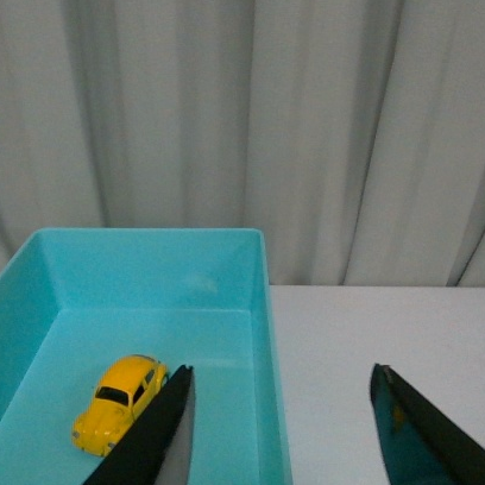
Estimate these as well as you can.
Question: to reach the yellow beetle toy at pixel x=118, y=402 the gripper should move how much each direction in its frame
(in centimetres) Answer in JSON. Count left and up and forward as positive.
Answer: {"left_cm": 10.2, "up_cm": -21.8, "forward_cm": 20.2}

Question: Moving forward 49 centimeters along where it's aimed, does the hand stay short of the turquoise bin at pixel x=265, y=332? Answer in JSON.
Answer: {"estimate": false}

